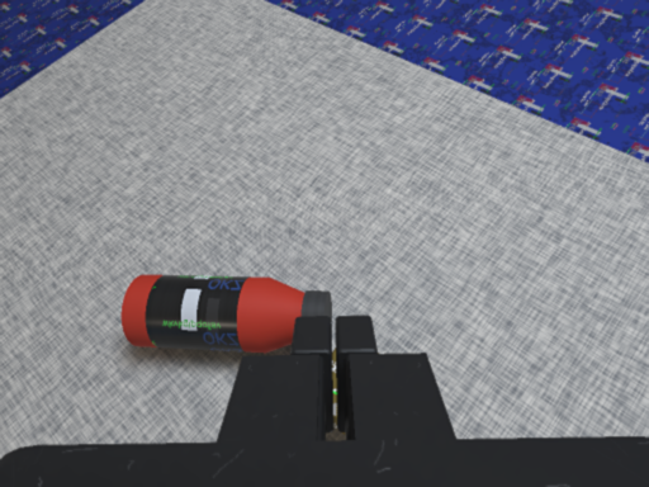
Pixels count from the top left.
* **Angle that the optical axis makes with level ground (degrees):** 58
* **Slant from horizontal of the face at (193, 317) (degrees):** 30
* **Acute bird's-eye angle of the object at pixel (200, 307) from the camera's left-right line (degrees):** 5
